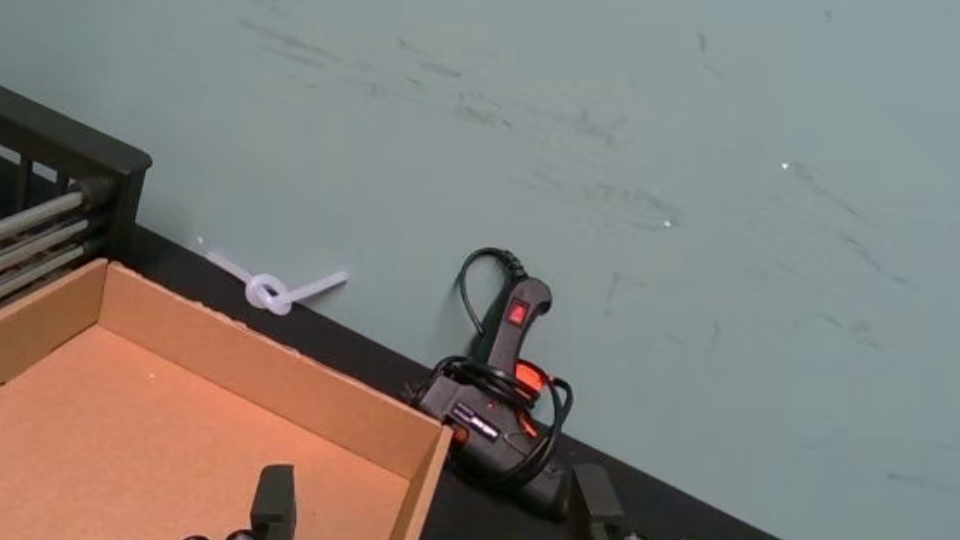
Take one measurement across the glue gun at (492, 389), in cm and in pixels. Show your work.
True span ≈ 13.5 cm
Edge pixels: (490, 489), (496, 248)
Span in pixels = √((496 - 490)² + (489 - 248)²) = 241 px
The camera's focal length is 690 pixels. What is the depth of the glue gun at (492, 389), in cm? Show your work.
Distance from the camera = focal length · true span / span in pixels = 690 · 13.5 / 241 = 38.7 cm
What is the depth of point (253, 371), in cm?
35.2
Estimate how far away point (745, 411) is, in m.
0.40
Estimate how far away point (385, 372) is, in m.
0.42
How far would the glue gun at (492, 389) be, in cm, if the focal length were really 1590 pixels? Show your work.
Distance from the camera = focal length · true span / span in pixels = 1590 · 13.5 / 241 = 89.1 cm
